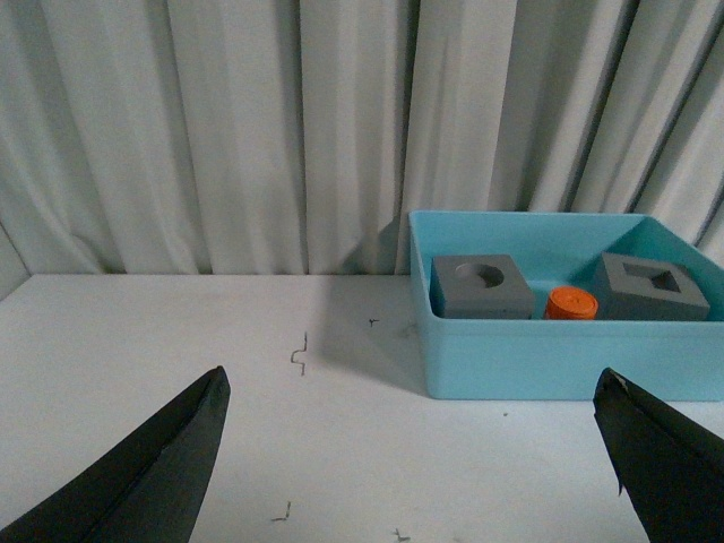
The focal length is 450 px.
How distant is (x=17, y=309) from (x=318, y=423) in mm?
432

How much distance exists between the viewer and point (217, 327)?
1.772 ft

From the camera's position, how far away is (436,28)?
0.453 m

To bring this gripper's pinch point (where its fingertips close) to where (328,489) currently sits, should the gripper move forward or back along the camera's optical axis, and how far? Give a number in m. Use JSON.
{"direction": "forward", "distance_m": 0.261}

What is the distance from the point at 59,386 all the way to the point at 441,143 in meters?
0.488

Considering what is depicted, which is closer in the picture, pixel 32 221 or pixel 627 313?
pixel 627 313

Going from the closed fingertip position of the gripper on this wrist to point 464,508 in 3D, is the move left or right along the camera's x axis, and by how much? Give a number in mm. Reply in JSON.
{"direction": "right", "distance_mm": 71}

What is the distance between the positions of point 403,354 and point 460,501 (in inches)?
6.97

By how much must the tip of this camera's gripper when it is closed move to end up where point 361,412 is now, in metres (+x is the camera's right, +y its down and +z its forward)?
(-0.009, 0.107, 0.330)

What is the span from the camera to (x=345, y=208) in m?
0.576

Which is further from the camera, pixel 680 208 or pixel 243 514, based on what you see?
pixel 680 208

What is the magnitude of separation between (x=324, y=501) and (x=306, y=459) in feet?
0.140

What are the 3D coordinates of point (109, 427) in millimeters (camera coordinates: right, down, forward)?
(-233, 138, 414)

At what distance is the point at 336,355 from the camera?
499 millimetres

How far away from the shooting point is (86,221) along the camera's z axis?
0.592 metres

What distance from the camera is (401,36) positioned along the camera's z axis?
47.2 cm

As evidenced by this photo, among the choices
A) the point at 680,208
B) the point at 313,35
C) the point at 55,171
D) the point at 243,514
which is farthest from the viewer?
the point at 680,208

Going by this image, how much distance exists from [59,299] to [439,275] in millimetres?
490

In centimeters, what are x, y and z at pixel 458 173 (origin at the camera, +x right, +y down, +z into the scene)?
(11.9, -12.8, 55.3)

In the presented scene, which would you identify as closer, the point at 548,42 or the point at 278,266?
the point at 548,42

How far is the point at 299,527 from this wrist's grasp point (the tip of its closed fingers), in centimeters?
29.1

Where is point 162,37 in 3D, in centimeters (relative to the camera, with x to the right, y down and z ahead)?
(-20.9, -25.3, 47.0)

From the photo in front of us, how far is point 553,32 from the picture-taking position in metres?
0.484

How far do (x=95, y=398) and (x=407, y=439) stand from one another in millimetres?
308

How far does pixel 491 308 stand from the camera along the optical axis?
1.455 ft

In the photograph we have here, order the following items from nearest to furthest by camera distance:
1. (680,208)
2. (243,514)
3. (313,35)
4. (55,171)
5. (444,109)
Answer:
(243,514)
(313,35)
(444,109)
(55,171)
(680,208)

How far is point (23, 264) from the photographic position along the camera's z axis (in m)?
0.623
